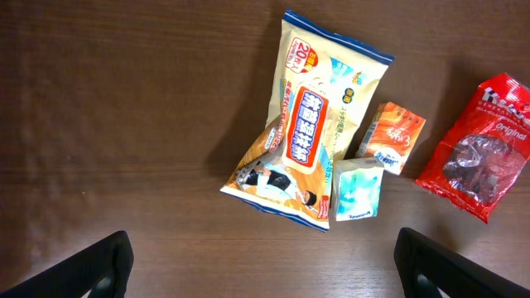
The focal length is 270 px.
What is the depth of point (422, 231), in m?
0.364
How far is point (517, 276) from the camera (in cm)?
38.4
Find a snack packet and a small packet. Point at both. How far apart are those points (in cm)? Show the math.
Snack packet: at (330, 67), depth: about 30.3 cm
Small packet: at (392, 133), depth: about 31.8 cm
Gap across the image: about 10.8 cm
Depth gap = 31.8 - 30.3 = 1.5 cm
Total distance = sqrt(gap across the image^2 + depth gap^2) = sqrt(10.8^2 + 1.5^2) = 10.9 cm
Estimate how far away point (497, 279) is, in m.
0.061
